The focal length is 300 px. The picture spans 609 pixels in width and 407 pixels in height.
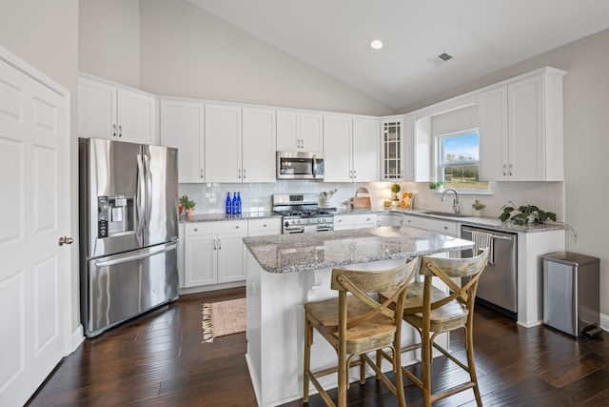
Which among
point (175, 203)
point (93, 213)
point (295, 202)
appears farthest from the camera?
point (295, 202)

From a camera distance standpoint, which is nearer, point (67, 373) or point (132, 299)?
point (67, 373)

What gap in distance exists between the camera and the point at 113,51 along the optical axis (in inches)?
147

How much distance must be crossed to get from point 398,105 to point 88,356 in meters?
5.53

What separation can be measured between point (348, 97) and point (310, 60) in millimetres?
919

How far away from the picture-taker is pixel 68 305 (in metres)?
2.45

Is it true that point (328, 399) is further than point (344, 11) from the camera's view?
No

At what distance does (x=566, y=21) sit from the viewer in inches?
112

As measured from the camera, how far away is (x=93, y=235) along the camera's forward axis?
274cm

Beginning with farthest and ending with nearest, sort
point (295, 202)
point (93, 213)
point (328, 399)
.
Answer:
1. point (295, 202)
2. point (93, 213)
3. point (328, 399)

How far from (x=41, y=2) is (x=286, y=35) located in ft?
9.88

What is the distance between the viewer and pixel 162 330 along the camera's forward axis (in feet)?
9.47

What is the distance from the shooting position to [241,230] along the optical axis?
4043 mm

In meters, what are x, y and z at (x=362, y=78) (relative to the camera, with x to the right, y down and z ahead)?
(0.95, -2.07, 4.99)

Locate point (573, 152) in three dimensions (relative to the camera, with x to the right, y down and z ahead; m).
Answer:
(2.72, -0.51, 3.05)

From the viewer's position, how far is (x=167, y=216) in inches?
135

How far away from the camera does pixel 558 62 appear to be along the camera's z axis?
10.4ft

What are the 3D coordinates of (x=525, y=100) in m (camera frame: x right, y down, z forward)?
(2.32, -1.08, 3.16)

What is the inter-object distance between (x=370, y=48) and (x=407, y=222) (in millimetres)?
2549

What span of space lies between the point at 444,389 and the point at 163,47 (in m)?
5.01

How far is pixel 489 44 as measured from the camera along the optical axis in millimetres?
3428

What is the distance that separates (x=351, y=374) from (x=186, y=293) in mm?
2532

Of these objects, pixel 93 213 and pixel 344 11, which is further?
pixel 344 11
